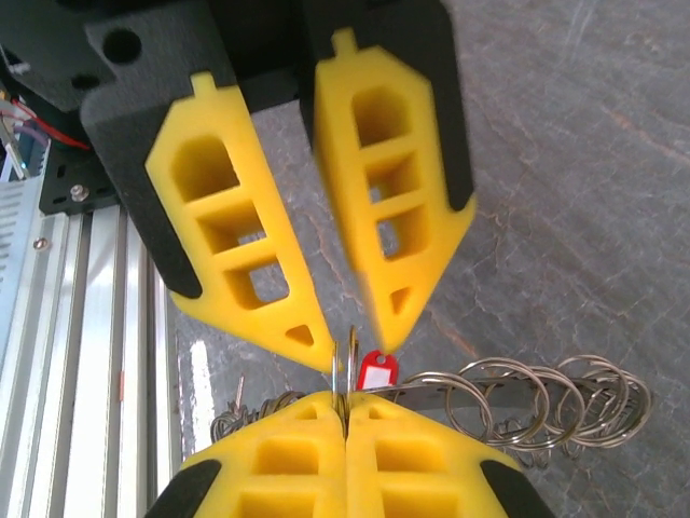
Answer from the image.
Prompt: Which is closer: the spot at pixel (632, 300), the spot at pixel (512, 86)?
Response: The nearer one is the spot at pixel (632, 300).

Prompt: Which is closer: the spot at pixel (473, 451), the spot at pixel (119, 292)?
Response: The nearer one is the spot at pixel (473, 451).

Prompt: Which is closer: the spot at pixel (433, 458), the spot at pixel (67, 214)?
Response: The nearer one is the spot at pixel (433, 458).

Prompt: If I drew a straight line from the spot at pixel (473, 451) to the spot at pixel (157, 332), how long would it be? Roughly is fine.
Response: Estimated: 265mm.

Prompt: How far is the spot at pixel (157, 332) from me, looking through this camera? Roughly is fine.
Response: Estimated at 284mm.

Prompt: Between the spot at pixel (632, 300) and the spot at pixel (119, 292), how far is it? Roughly is fine.
Response: Somewhere around 351mm.

Prompt: Could you tell me how far apart the spot at pixel (433, 458) and the spot at pixel (512, 86) really are? Roughly is fine.
Response: About 406mm apart.

